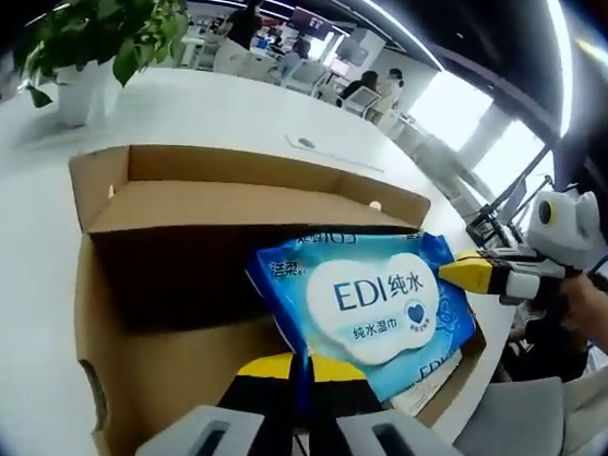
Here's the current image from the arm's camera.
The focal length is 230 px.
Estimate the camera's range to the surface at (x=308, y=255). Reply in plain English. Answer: 138mm, roughly.
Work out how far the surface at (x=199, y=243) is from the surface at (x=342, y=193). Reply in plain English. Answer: That's roughly 260mm.
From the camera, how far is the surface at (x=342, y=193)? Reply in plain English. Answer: I'd estimate 345mm.
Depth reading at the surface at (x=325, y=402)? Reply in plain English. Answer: It's 62mm away.
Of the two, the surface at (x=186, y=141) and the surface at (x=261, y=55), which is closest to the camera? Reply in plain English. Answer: Going with the surface at (x=186, y=141).
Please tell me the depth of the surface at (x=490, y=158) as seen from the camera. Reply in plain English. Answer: Roughly 3144mm from the viewpoint.
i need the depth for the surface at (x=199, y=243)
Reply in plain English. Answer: It's about 121mm away.
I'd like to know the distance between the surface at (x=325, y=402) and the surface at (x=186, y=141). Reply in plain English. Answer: Around 380mm, point to point.
